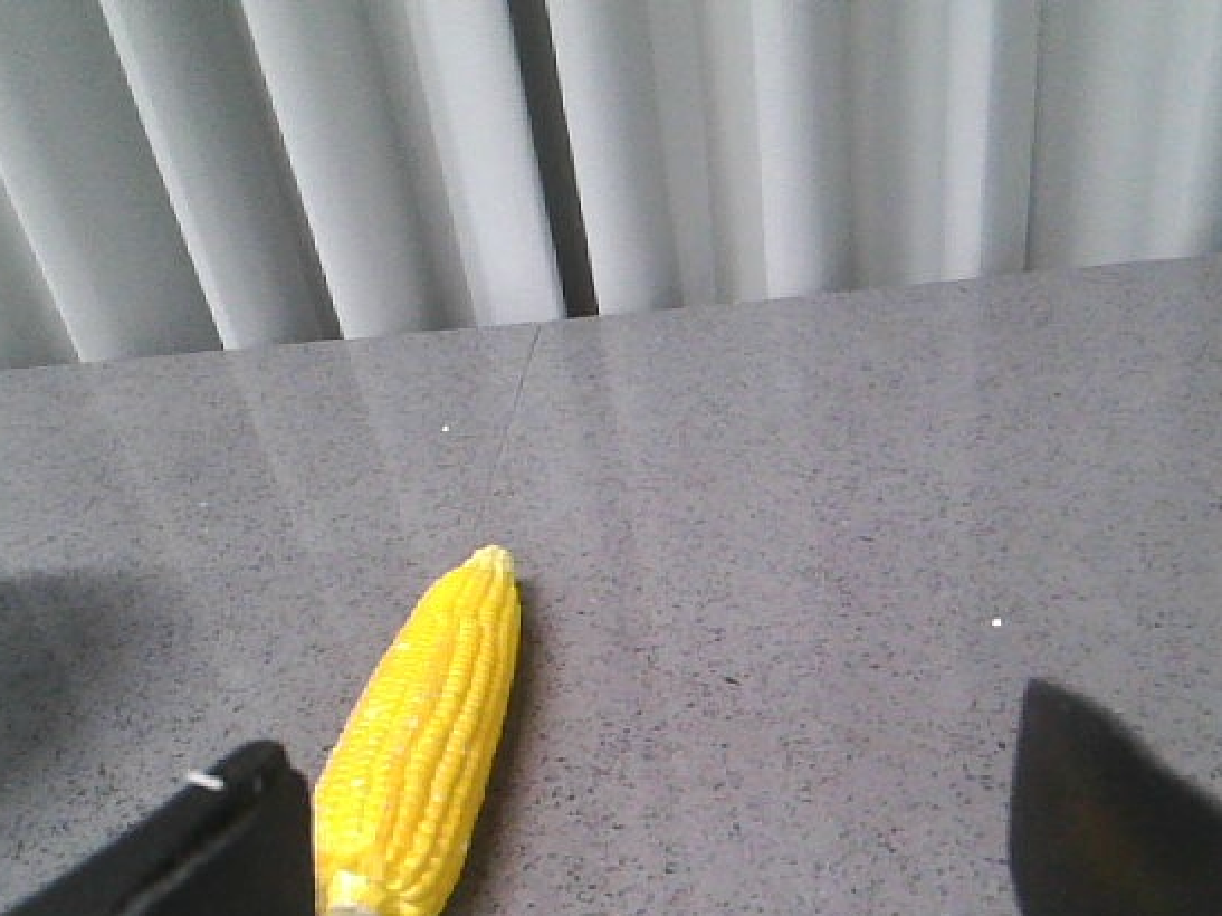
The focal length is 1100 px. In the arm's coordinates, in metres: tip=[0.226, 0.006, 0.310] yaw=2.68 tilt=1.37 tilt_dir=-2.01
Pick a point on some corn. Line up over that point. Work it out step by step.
Corn: pixel (421, 749)
Spot straight below the gripper: below the image
Error right in the image: about -0.100 m
Error up in the image: about 0.174 m
Image right, in the arm's axes = (cos(yaw), sin(yaw)) = (cos(2.68), sin(2.68)) = (-0.895, 0.445)
Image up, in the arm's axes = (-sin(yaw), cos(yaw)) = (-0.445, -0.895)
Move = error right * image right + error up * image up = -0.100 * (-0.895, 0.445) + 0.174 * (-0.445, -0.895) = (0.012, -0.200) m
New position = tip + move = (0.226, 0.006) + (0.012, -0.200) = (0.238, -0.194) m
Length of the move = sqrt(0.012^2 + (-0.200)^2) = 0.200 m
Lined up before the move (within 0.02 m)? 0.200 >= 0.02, so no
